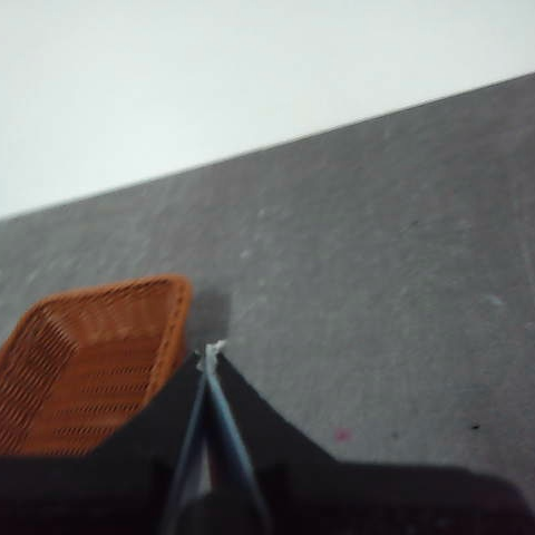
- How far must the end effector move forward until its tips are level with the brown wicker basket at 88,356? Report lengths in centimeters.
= 34
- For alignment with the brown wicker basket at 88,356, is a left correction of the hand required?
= yes
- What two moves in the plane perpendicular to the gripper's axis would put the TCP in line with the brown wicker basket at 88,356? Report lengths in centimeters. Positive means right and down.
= [-13, 21]
